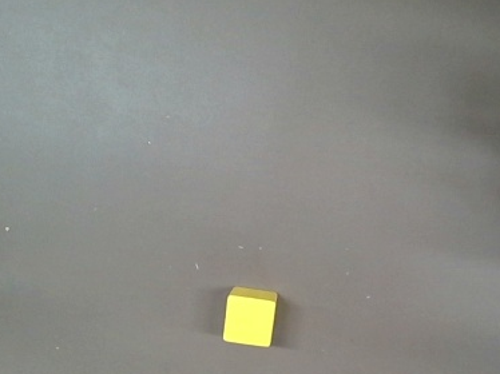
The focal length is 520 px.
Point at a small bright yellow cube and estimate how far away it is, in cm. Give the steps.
Pixel: (250, 315)
Endpoints: (225, 313), (276, 320)
Size in pixels = sqrt((276 - 225)^2 + (320 - 313)^2) = 51 px
True size: about 5.3 cm
Depth = focal length * true size / size in pixels = 520 * 5.3 / 51 = 54.0 cm
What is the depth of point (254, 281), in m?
0.574
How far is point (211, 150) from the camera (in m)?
0.552
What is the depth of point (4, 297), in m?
0.590
